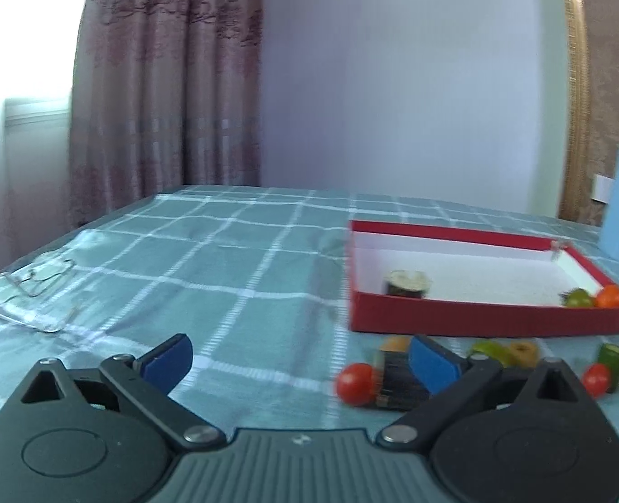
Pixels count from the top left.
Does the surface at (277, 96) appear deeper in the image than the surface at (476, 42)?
Yes
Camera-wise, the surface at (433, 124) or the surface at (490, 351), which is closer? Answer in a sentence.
For the surface at (433, 124) versus the surface at (490, 351), closer to the camera is the surface at (490, 351).
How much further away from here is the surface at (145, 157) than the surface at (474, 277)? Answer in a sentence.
The additional distance from the camera to the surface at (145, 157), beyond the surface at (474, 277), is 517 millimetres.
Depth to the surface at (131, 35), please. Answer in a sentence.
From the viewpoint of this photo, the surface at (131, 35) is 707 millimetres away.
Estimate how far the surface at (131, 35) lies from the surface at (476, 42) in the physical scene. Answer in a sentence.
The straight-line distance between the surface at (476, 42) and the surface at (131, 35) is 1143 millimetres.
